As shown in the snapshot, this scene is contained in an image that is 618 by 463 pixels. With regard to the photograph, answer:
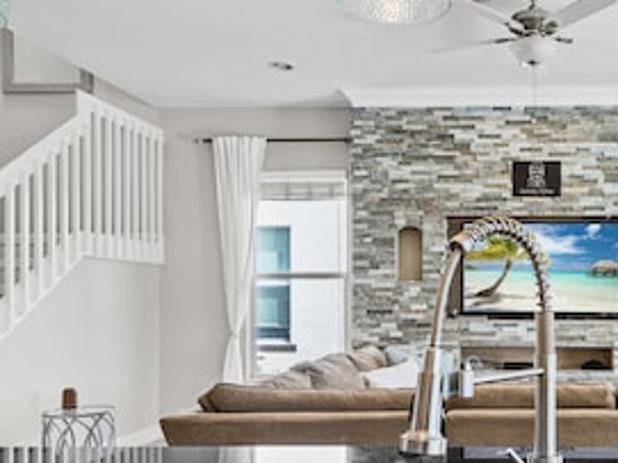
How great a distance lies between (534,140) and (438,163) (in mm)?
755

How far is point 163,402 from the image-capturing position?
21.4 ft

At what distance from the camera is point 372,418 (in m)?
2.73

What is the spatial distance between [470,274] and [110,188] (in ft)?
8.80

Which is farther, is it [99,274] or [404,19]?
[99,274]

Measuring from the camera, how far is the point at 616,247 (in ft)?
17.4

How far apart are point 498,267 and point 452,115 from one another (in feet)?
4.07

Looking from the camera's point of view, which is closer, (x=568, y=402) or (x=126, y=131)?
(x=568, y=402)

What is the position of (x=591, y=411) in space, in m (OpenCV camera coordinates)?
(1.03, 0.66, 2.55)

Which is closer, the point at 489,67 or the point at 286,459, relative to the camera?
the point at 286,459

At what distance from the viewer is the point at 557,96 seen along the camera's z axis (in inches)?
211

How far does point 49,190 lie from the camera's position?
5.04 metres

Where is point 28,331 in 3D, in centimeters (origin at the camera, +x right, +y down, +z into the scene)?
(-167, 63, 508)

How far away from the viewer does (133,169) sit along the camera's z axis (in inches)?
238

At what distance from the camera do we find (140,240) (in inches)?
240

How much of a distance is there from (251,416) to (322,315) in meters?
3.45

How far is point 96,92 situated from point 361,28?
8.54 feet

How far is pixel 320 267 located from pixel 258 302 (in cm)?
59

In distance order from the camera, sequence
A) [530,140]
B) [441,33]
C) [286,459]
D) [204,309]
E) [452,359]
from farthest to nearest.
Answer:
[204,309] > [530,140] > [441,33] > [286,459] > [452,359]

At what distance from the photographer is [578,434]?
254 cm

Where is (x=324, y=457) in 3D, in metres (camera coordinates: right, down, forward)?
(0.04, 0.44, 1.46)

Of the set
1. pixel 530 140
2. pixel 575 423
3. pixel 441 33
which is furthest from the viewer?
pixel 530 140

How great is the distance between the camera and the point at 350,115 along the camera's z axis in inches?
243
